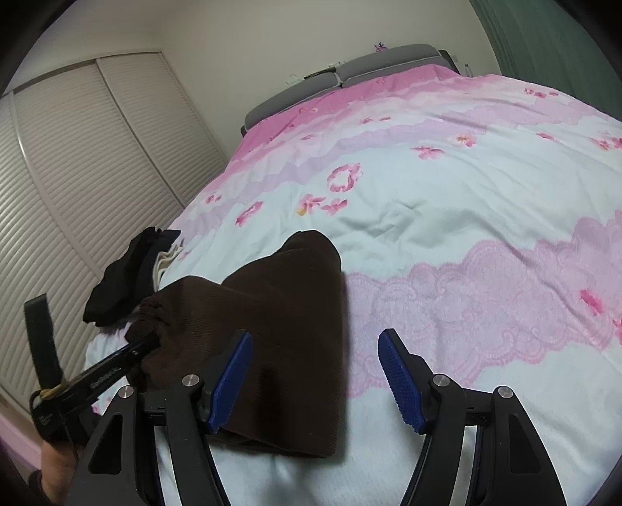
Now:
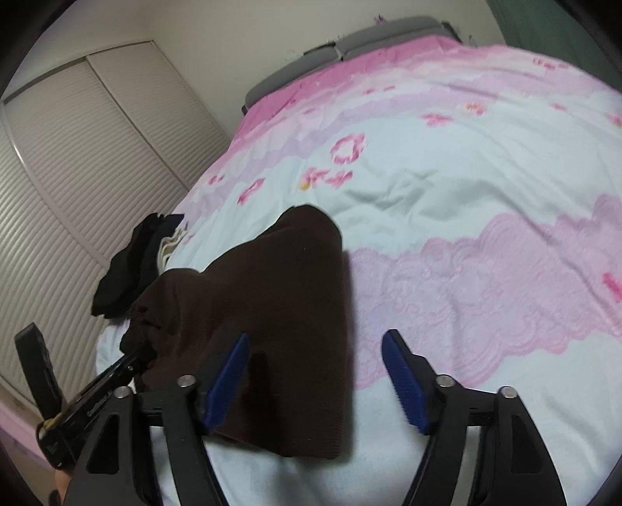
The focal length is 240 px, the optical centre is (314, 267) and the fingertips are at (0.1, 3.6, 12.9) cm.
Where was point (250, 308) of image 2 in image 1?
[255, 320]
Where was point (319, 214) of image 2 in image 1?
[323, 239]
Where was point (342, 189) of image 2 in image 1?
[337, 216]
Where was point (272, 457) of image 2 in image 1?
[266, 460]
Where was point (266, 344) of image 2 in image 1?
[268, 350]
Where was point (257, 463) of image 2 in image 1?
[252, 466]
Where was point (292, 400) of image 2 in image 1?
[290, 404]
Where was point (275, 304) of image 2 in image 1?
[277, 318]
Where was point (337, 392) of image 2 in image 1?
[335, 395]
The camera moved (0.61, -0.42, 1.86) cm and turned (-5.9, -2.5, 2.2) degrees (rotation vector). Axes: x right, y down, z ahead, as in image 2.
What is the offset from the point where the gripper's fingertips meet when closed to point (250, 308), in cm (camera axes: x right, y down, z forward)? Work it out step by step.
In image 1: (255, 320)
Lens distortion: too large to triangulate
Estimated depth ≈ 15.1 cm
Right of the camera = (x − centre x) × depth ÷ focal length = (250 − 314) × 15.1 ÷ 240 = -4.0 cm
Down from the camera = (y − centre y) × depth ÷ focal length = (308 − 267) × 15.1 ÷ 240 = 2.6 cm
Offset = (right, down, depth) − fingertips = (-4.0, 2.6, 15.1) − (0.1, 3.6, 12.9) = (-4.1, -1.0, 2.2) cm
Would the fingertips close on that exact spot? no
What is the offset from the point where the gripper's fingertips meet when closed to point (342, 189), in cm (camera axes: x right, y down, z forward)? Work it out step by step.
In image 1: (337, 216)
Lens distortion: small
Corrected for the turn = (337, 216) rotated by (5.9, 2.5, -2.2) degrees = (346, 188)
Parallax in x = 346 − 342 = 4 px, too small to triangulate
Estimated depth ≈ 28.9 cm
Right of the camera ≈ 3.6 cm
Down from the camera ≈ -9.8 cm
Offset = (right, down, depth) − fingertips = (3.6, -9.8, 28.9) − (0.1, 3.6, 12.9) = (3.5, -13.4, 16.0) cm
Would the fingertips close on that exact spot? no
